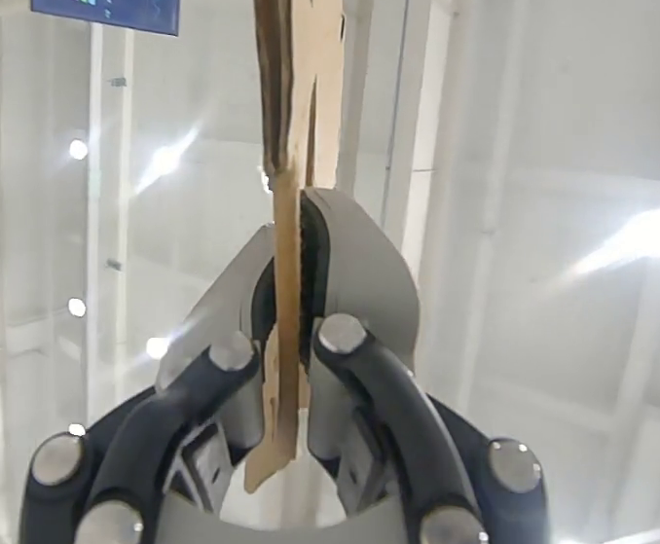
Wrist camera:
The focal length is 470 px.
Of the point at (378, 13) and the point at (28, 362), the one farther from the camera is the point at (28, 362).
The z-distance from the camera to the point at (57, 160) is 5.90m.
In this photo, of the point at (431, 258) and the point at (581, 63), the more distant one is the point at (431, 258).
